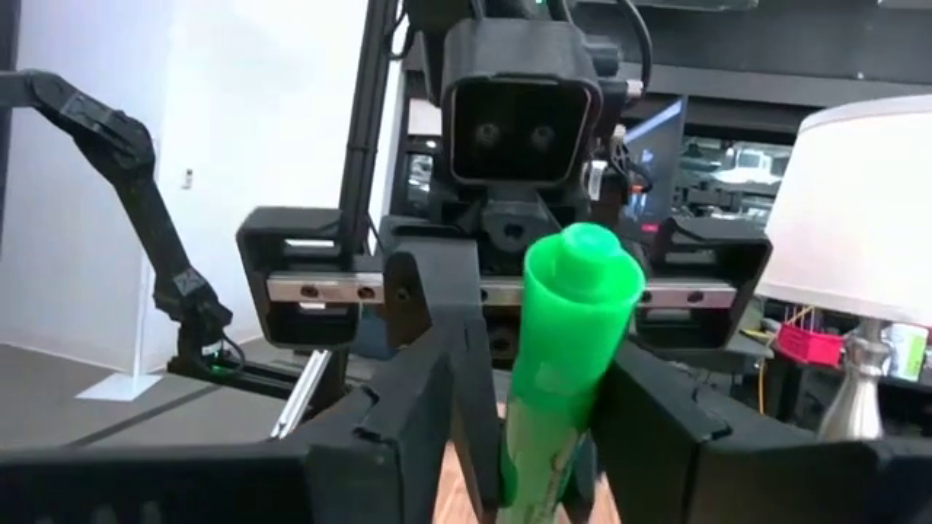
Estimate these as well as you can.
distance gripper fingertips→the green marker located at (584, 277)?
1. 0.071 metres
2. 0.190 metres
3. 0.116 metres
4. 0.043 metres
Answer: 4.
